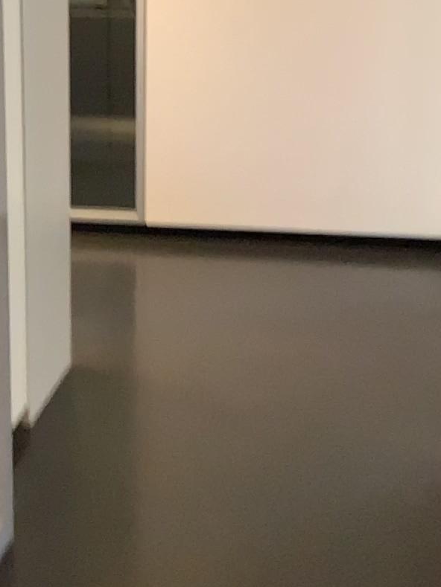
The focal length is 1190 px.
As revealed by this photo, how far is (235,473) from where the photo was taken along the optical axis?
10.9ft

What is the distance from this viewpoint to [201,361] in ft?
13.4

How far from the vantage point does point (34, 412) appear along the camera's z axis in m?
3.63

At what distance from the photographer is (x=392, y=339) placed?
4.35 meters

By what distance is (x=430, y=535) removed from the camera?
306 centimetres

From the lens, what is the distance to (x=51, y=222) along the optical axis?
12.0ft

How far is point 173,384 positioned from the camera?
3902mm
